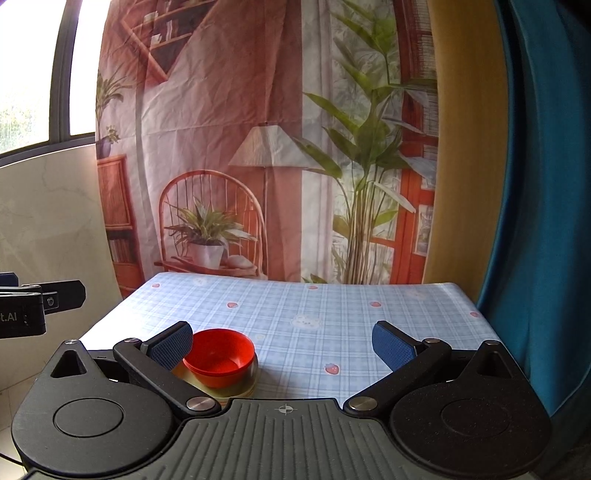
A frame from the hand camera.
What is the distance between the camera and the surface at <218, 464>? 0.039 m
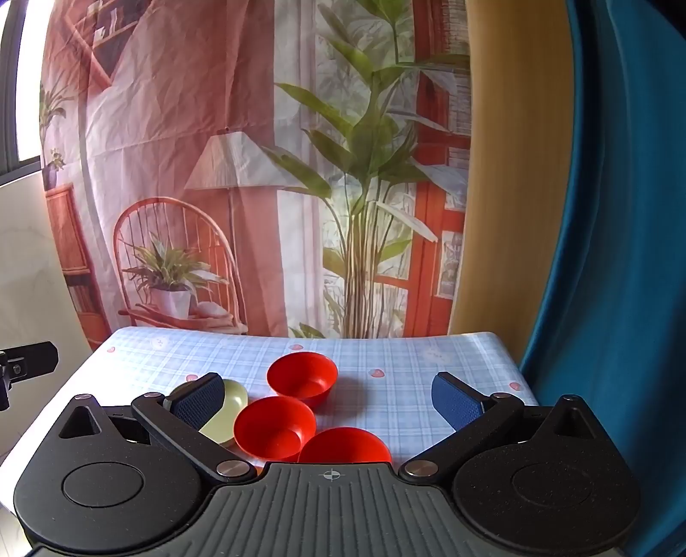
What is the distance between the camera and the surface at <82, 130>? 0.625 m
